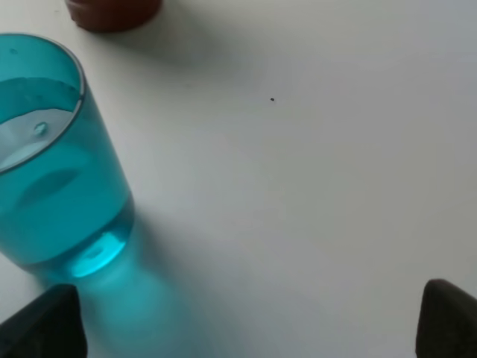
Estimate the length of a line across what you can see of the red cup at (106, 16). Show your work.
Actual size ≈ 5.6 cm
Edge pixels: (71, 16), (153, 16)
Apparent size = 153 - 71 = 82 px
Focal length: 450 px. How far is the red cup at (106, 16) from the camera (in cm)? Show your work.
Distance = focal length · actual size / apparent size = 450 · 5.6 / 82 = 30.7 cm
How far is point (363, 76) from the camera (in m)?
0.292
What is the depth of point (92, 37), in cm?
31.8
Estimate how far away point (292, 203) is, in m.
0.244
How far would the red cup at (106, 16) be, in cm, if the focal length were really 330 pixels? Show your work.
Distance = focal length · actual size / apparent size = 330 · 5.6 / 82 = 22.5 cm
